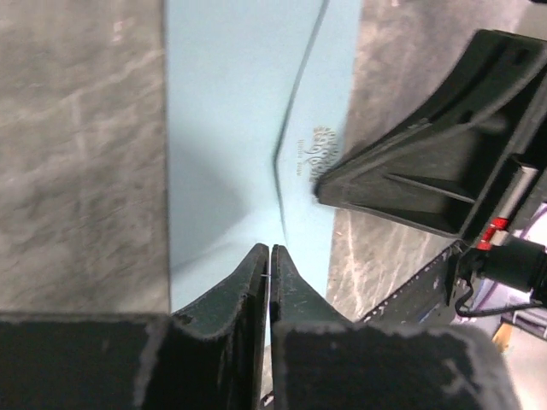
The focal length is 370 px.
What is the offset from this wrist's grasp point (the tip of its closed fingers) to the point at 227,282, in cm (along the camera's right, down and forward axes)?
(-1.1, 0.3, -4.9)

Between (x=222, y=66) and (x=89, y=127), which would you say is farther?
(x=222, y=66)

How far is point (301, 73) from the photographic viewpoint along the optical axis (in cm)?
17.7

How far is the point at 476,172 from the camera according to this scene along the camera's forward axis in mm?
186

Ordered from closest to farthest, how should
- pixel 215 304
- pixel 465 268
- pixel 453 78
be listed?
pixel 215 304 → pixel 453 78 → pixel 465 268

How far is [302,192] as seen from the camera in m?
0.201

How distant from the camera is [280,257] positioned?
12.2 cm

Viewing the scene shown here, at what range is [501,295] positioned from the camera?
1.856ft

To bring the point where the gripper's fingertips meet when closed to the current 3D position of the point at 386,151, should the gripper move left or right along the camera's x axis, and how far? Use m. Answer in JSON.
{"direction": "right", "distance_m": 0.059}

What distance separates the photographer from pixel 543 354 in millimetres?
884

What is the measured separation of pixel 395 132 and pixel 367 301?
0.153m

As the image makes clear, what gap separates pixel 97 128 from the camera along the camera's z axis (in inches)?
4.84

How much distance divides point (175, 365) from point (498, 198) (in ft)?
0.615

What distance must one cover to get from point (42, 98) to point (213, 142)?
0.062 m

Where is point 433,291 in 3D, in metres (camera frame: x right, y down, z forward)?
(0.175, 0.094, 0.394)

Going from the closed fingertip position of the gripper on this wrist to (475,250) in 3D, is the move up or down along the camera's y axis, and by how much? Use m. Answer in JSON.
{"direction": "down", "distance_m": 0.036}

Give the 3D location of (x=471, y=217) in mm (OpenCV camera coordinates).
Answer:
(105, 7, 191)

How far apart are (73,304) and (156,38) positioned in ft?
0.322

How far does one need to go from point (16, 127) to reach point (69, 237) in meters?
0.038

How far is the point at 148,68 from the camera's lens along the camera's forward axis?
129 millimetres

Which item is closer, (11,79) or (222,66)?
(11,79)

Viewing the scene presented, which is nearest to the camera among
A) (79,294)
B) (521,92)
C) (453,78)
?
(79,294)

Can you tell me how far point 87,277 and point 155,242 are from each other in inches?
1.07

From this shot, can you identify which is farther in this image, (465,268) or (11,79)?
(465,268)

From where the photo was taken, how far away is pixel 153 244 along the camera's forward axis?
14.9 centimetres

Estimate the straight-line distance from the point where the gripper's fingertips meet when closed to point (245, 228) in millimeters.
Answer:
33

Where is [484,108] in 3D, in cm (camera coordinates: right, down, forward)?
(9.7, -4.4, 16.5)
